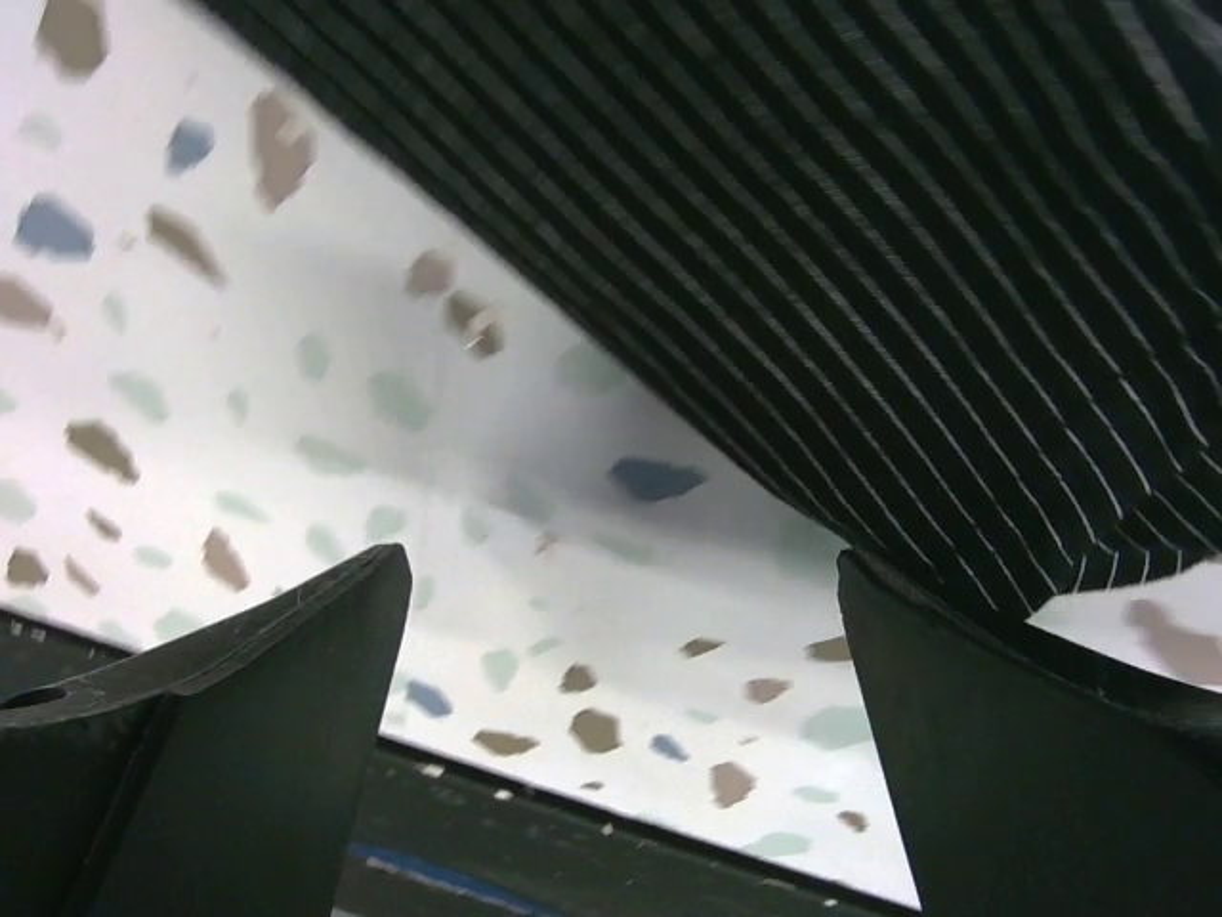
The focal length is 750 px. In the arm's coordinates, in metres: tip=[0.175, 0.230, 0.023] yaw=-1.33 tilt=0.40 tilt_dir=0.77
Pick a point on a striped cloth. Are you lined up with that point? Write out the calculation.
Striped cloth: pixel (898, 239)
Where the gripper would land: (636, 513)
Offset right in the picture ≈ 0.044 m
Offset up in the picture ≈ 0.062 m
Picture right, in the arm's axes = (cos(yaw), sin(yaw)) = (cos(-1.33), sin(-1.33)) = (0.238, -0.971)
Picture up, in the arm's axes = (-sin(yaw), cos(yaw)) = (0.971, 0.238)
Move = offset right * picture right + offset up * picture up = 0.044 * (0.238, -0.971) + 0.062 * (0.971, 0.238) = (0.071, -0.028) m
Goal = tip + move = (0.175, 0.230) + (0.071, -0.028) = (0.246, 0.202) m
Distance to move = sqrt(0.071^2 + (-0.028)^2) = 0.076 m
Lined up (within 0.02 m)? 0.076 >= 0.02, so no
